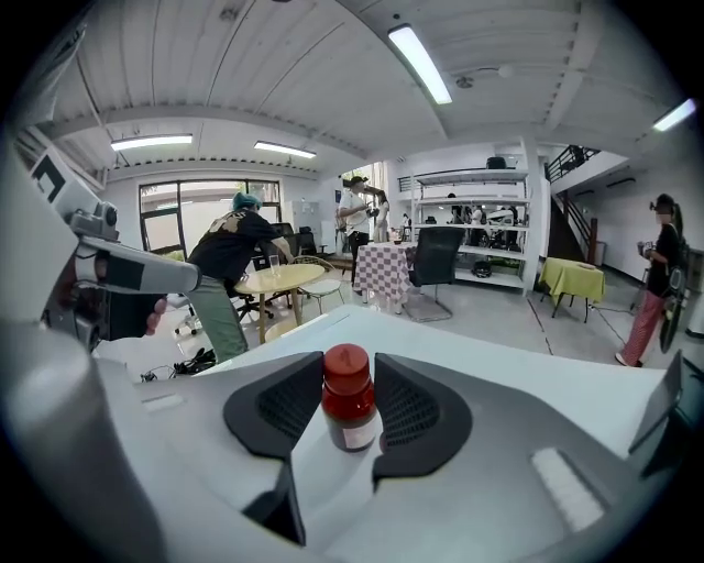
Query: What margin of depth does the spot at (221, 205) have over the spot at (352, 134)? Use a full sentence.
Result: The extra depth of the spot at (221, 205) over the spot at (352, 134) is 0.77 m.
Query: What's the distance to the spot at (343, 166) from the camera position? Use a full sentence.
Result: The estimated depth of the spot at (343, 166) from the camera is 4.13 m.
Query: Say the depth of the spot at (281, 311). Use a full sentence.
Result: The z-distance from the camera to the spot at (281, 311) is 2.22 m.
Query: which is deeper the spot at (299, 316) or the spot at (306, 298)
Use a full sentence.
Result: Between the spot at (299, 316) and the spot at (306, 298), the more distant from the lens is the spot at (306, 298).
Query: The spot at (458, 239) is less than 3.6 m from camera, true? True or false?
Result: True
Query: Can you measure the spot at (343, 166) to the spot at (221, 205)? Use a full sentence.
Result: The actual distance between the spot at (343, 166) and the spot at (221, 205) is close to 3.45 m.
Query: how far away is the spot at (458, 239) from the spot at (306, 298)
Use a full sentence.
Result: The straight-line distance between the spot at (306, 298) and the spot at (458, 239) is 2.20 m.
